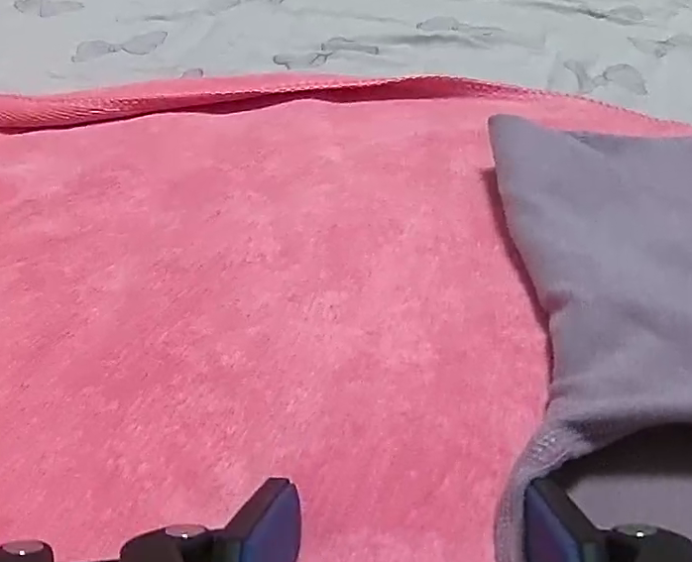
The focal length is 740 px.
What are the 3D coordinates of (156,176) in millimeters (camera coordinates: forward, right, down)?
(268, -71, -39)

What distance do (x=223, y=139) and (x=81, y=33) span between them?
0.188 m

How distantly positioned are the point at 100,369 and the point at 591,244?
14.8 cm

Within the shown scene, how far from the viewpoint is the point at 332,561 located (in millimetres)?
144

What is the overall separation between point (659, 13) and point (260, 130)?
359mm

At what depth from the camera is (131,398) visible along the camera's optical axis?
0.180 meters

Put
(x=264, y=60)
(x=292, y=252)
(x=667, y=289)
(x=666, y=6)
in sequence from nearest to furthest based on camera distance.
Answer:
(x=667, y=289), (x=292, y=252), (x=264, y=60), (x=666, y=6)

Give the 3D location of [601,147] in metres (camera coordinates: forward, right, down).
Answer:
(0.275, 0.099, -0.053)

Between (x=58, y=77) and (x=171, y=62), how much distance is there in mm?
60

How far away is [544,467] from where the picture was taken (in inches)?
6.07

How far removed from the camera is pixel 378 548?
147mm

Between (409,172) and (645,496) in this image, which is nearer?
(645,496)

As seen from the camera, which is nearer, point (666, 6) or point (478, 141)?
point (478, 141)

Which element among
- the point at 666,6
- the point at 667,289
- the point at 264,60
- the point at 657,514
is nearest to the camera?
the point at 657,514

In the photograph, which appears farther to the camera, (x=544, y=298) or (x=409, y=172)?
(x=409, y=172)

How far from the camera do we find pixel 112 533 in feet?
0.485

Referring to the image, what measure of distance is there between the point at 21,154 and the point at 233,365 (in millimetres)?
161

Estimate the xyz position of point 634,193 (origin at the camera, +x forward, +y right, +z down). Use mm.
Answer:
(249, 102, -32)

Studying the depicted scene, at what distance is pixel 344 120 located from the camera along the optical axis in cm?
31.0

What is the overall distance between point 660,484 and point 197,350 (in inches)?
4.78

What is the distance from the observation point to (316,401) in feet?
0.592

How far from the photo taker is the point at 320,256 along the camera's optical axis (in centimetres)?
23.1

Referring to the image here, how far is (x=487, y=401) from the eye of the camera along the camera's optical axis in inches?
7.11
